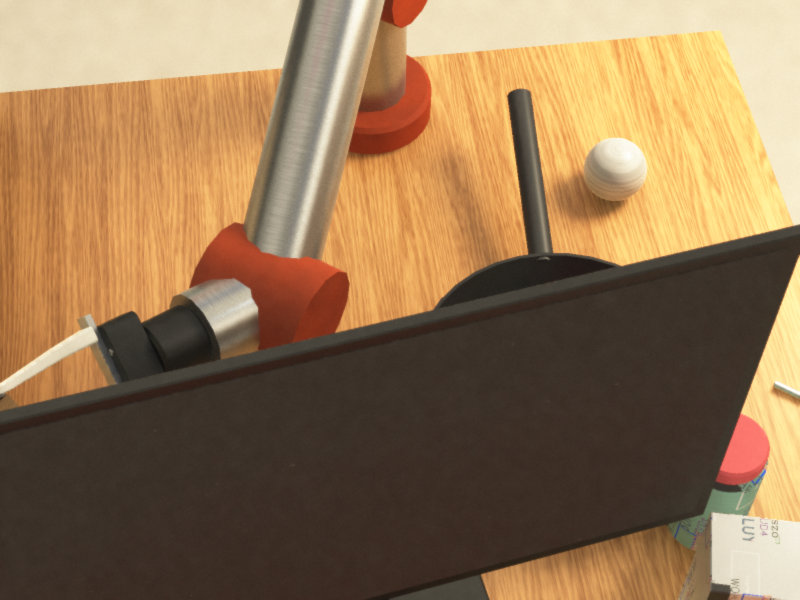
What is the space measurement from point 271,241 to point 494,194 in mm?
294

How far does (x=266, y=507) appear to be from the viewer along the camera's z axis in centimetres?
87.9

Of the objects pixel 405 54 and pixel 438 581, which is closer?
pixel 438 581

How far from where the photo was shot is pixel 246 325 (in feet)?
3.717

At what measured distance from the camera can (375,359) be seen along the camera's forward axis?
789mm

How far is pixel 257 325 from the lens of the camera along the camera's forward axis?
1.139 metres

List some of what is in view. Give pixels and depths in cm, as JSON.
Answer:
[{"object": "ball", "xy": [615, 169], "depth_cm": 133.3}]

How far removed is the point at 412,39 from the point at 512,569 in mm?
1520

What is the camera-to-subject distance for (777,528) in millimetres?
1008

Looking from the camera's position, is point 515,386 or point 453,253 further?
point 453,253

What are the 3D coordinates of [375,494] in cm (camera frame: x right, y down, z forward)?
(-1.5, 11.7, 90.6)

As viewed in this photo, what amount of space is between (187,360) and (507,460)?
0.300 meters

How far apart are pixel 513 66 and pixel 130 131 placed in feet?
1.229

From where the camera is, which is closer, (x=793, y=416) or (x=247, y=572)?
(x=247, y=572)

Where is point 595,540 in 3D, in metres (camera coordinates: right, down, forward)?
(0.136, 0.168, 1.054)

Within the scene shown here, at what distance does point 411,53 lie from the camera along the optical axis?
2.512 metres

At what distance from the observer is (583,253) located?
133.9 centimetres

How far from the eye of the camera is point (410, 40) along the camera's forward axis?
2530mm
